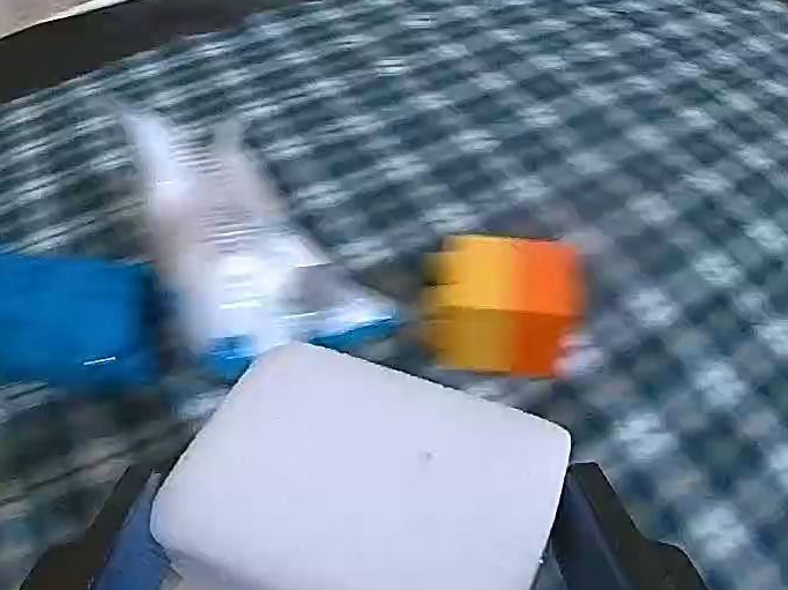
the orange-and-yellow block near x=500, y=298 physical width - 5 cm
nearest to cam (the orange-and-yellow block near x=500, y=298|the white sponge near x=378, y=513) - the white sponge
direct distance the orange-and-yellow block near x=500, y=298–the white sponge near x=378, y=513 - 12 cm
